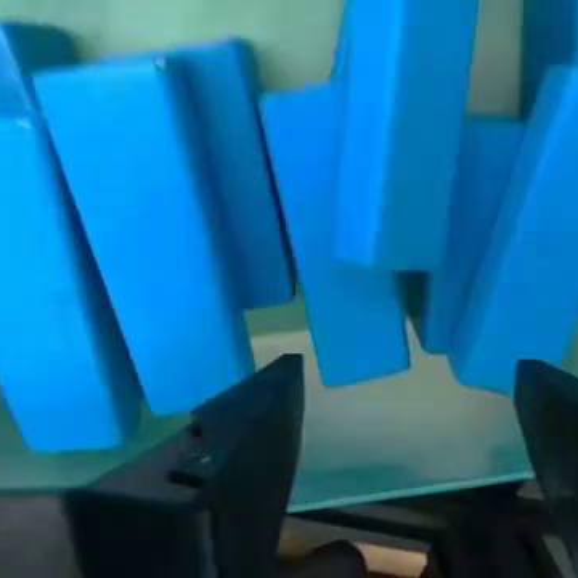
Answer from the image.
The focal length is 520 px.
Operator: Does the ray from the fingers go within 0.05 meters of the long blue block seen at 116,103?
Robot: no
